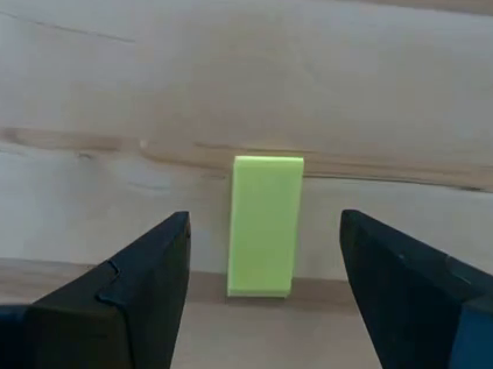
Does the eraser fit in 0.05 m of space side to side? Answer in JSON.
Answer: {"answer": true}
